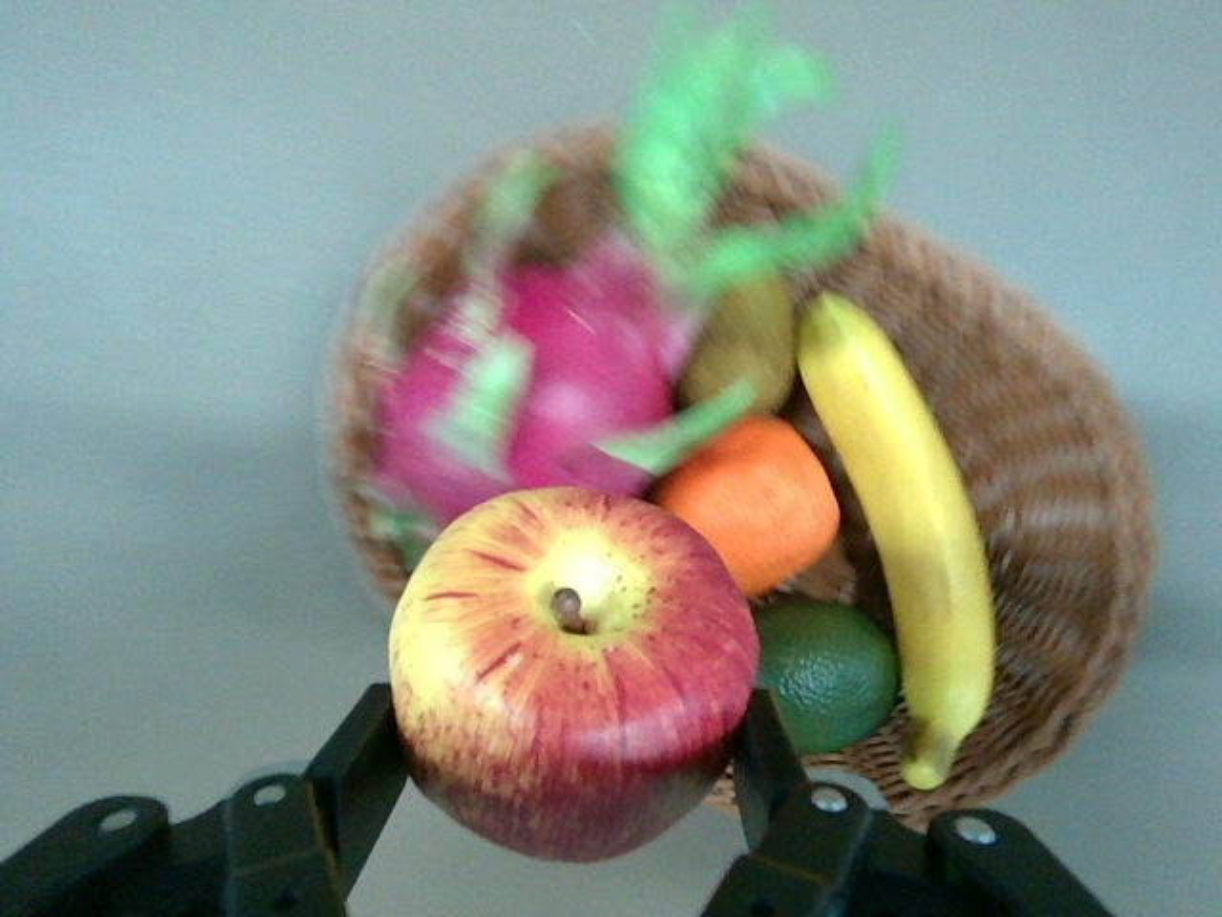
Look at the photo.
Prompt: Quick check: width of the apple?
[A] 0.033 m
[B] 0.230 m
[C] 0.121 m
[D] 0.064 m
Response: D

